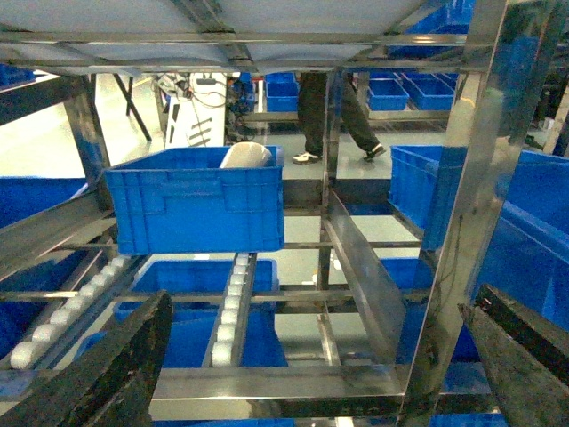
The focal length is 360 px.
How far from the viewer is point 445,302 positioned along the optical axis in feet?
1.037

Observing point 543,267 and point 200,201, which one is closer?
point 543,267

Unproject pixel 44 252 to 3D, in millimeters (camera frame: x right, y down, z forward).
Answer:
(-535, 65, 771)

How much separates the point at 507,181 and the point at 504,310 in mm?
208

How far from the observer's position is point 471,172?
0.253 m

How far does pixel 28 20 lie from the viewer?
36.8 cm

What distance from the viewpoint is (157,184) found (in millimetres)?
634

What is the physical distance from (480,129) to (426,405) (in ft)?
0.953

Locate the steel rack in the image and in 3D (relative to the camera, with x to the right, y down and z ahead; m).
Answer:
(462,177), at (0.122, -0.032, 0.256)

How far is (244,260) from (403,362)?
0.375 meters

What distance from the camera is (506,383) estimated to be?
87 mm

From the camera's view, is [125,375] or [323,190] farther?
[323,190]

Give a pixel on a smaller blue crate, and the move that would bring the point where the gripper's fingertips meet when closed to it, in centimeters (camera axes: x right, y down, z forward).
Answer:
(196, 208), offset (-18.3, -4.7, 55.3)

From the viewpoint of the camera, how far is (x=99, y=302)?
0.572 metres

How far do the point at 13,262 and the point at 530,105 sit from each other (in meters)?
0.865

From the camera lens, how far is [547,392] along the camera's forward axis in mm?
76

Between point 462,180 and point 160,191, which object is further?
point 160,191

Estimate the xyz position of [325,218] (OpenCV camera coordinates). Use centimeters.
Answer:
(9.4, -1.0, 101.4)

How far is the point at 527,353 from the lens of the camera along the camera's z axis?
0.263 ft
